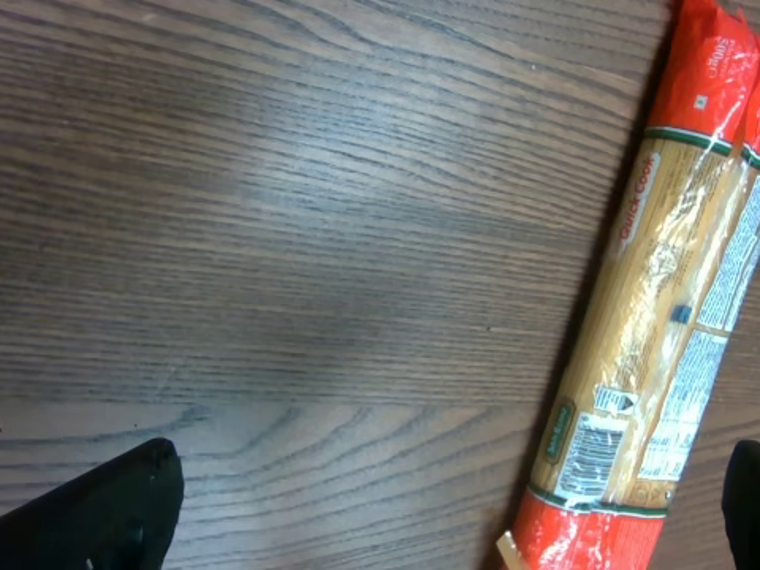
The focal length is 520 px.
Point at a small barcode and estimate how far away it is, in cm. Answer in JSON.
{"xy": [596, 442], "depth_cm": 24.4}
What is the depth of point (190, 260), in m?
0.189
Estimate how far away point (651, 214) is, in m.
0.231
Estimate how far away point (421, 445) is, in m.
0.243
